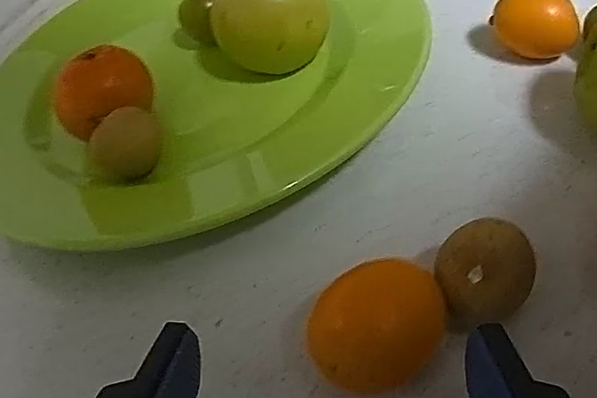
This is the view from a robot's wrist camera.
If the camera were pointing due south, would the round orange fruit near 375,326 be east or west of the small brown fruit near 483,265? East
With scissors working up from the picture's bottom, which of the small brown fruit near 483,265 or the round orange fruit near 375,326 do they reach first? The round orange fruit
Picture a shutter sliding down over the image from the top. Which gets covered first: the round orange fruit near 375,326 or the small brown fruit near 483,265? The small brown fruit
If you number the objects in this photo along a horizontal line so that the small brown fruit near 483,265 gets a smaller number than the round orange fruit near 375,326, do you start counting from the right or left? Right
